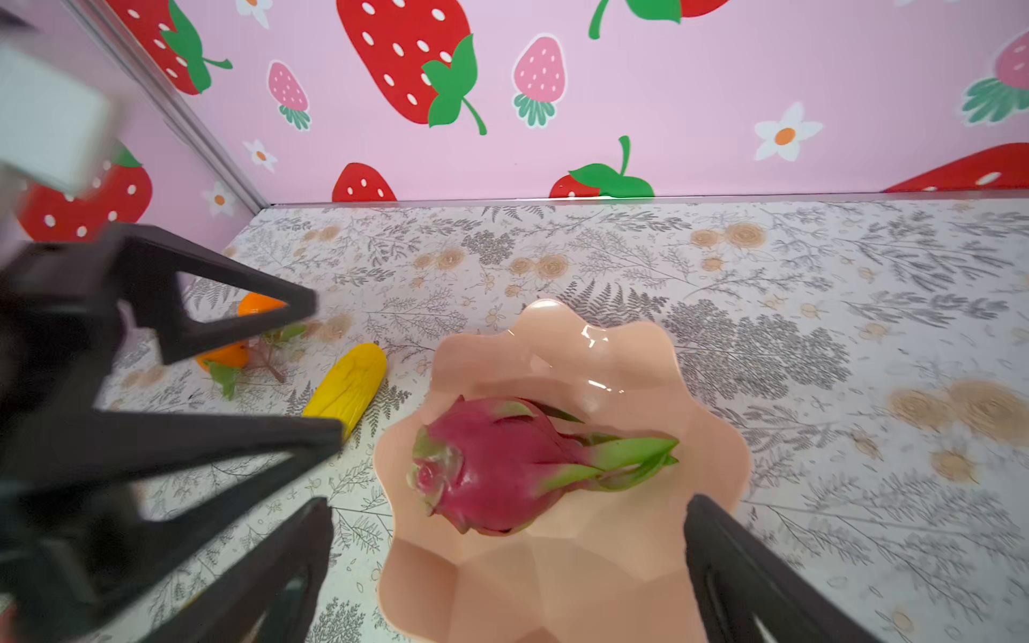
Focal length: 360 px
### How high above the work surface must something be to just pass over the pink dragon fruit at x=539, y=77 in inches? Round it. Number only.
7

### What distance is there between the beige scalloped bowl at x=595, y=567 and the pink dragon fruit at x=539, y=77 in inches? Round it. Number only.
19

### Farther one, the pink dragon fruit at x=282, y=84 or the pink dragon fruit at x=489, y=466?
pink dragon fruit at x=282, y=84

